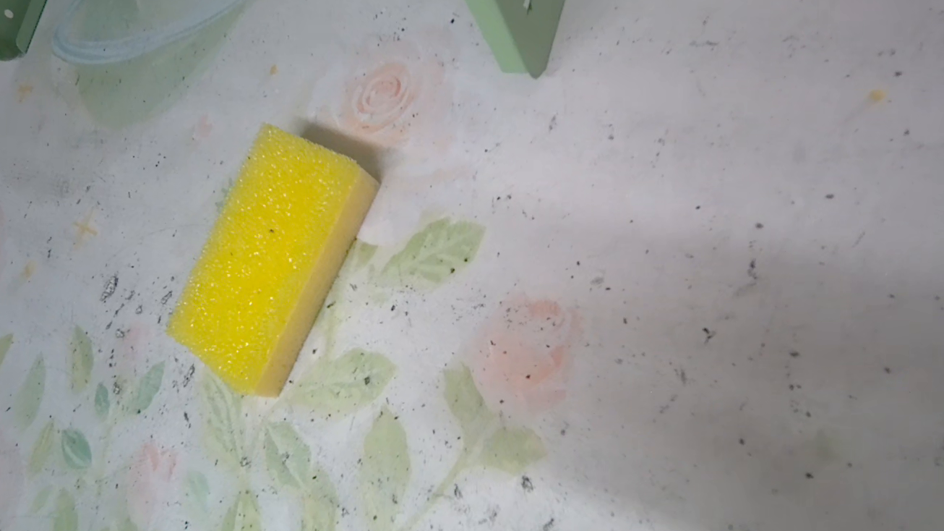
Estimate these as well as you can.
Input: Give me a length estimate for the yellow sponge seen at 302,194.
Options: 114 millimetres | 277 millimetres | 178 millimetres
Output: 114 millimetres
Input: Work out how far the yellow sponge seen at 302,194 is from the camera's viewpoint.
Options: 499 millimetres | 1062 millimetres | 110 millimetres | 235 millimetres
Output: 235 millimetres
